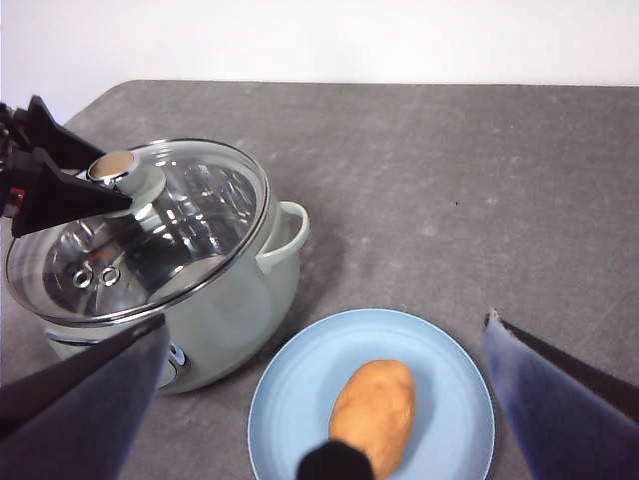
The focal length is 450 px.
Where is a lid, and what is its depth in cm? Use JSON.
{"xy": [116, 265], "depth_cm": 47.8}
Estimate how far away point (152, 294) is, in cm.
49.1
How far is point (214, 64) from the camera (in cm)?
89.0
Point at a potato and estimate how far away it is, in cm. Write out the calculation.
Location: (373, 410)
Edge pixels: (361, 450), (394, 360)
Span in pixels = √((394 − 361)² + (450 − 360)²) = 96 px
True span ≈ 7.4 cm
Distance from the camera = focal length × true span ÷ span in pixels = 450 × 7.4 ÷ 96 = 34.7 cm
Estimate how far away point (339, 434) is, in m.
0.336
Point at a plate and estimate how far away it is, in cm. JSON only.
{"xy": [451, 444], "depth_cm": 36.2}
